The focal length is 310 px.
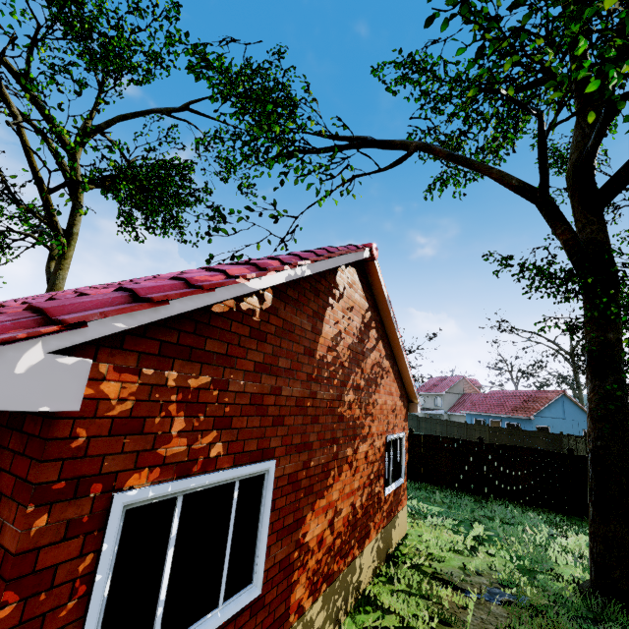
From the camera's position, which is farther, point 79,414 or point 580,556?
point 580,556

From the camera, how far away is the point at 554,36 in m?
6.05

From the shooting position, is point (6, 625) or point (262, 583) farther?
point (262, 583)

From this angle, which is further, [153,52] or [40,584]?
[153,52]

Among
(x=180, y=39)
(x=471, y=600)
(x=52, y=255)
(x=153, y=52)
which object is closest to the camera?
(x=471, y=600)

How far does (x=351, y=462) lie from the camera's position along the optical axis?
609cm

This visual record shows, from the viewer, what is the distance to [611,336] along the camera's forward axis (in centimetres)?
781

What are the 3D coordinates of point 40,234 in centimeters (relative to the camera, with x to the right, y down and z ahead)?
(-2229, -652, 2561)

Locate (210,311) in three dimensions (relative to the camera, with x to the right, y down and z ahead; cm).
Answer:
(-104, -3, 315)

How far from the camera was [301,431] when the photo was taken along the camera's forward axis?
14.9ft

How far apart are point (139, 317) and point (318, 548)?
15.2 feet

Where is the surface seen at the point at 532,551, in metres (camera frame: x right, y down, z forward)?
(6.05, 6.60, 8.74)

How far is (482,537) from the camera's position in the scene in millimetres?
9695

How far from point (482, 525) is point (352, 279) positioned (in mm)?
10073

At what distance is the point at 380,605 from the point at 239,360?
583 cm

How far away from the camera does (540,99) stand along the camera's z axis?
45.7 feet

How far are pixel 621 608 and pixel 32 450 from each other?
33.8 ft

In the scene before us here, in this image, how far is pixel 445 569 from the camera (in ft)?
24.7

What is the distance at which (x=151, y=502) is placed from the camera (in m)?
2.55

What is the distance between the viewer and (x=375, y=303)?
7.88 m

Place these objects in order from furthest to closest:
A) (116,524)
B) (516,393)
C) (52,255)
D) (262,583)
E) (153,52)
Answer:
(516,393) > (52,255) > (153,52) > (262,583) > (116,524)

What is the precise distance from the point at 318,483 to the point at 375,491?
306 cm

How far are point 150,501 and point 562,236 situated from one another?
35.4 ft
